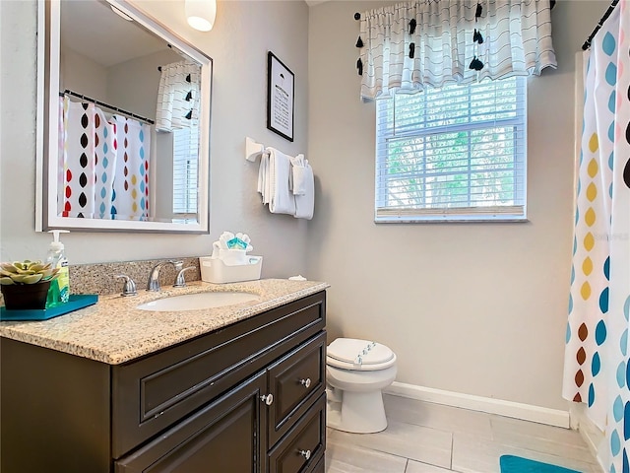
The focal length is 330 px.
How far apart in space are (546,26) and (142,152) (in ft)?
7.13

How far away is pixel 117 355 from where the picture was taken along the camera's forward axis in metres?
0.56

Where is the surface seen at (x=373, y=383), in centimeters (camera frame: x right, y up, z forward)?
(31, -77, 173)

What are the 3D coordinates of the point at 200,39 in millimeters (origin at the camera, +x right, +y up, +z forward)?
(-511, 876, 1478)

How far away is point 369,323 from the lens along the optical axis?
2334 mm

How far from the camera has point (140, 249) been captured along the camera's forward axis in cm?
123

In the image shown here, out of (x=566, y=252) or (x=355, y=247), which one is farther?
(x=355, y=247)

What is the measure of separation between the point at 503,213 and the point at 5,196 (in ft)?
7.41

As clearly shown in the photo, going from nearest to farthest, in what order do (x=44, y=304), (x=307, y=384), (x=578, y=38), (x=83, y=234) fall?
(x=44, y=304) → (x=83, y=234) → (x=307, y=384) → (x=578, y=38)

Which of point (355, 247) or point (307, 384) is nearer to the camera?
point (307, 384)

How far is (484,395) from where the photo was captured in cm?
205

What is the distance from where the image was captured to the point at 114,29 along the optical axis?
1136 millimetres

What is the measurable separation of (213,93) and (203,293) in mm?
933

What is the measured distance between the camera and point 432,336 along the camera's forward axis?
2176 millimetres

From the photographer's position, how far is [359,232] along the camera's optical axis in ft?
7.74

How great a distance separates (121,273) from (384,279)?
164cm

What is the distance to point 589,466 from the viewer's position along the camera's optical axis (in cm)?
156

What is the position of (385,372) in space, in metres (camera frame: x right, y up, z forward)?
(0.38, -0.73, 1.77)

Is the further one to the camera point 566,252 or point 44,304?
point 566,252

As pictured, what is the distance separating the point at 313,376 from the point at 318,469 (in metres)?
0.42

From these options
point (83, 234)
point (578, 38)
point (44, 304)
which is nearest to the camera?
point (44, 304)

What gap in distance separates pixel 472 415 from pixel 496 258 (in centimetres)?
96

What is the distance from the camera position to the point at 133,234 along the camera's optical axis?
1205mm
